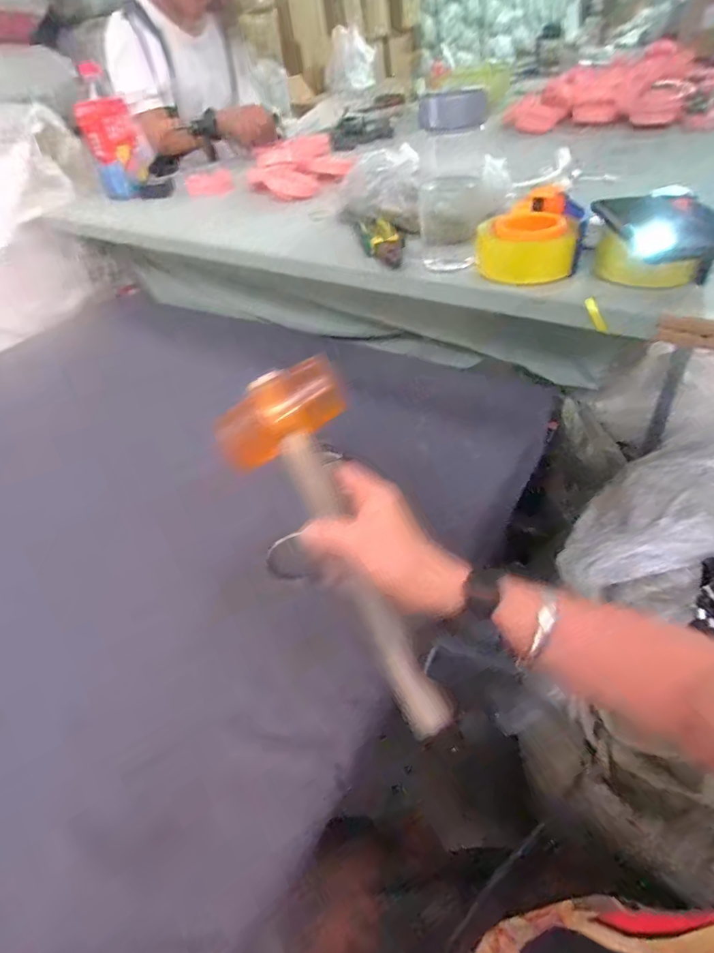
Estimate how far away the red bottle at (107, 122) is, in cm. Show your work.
Opposite edges: (81, 62), (137, 196)
Physical size ≈ 27.9 cm
Size in the image = √((137 − 81)² + (196 − 62)²) = 145 px
Focal length ≈ 500 px
Depth = focal length × physical size ÷ size in the image = 500 × 27.9 ÷ 145 = 96.2 cm
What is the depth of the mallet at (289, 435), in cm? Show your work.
Opposite edges: (296, 364), (424, 741)
Physical size ≈ 30.5 cm
Size in the image = √((424 − 296)² + (741 − 364)²) = 398 px
Depth = focal length × physical size ÷ size in the image = 500 × 30.5 ÷ 398 = 38.3 cm
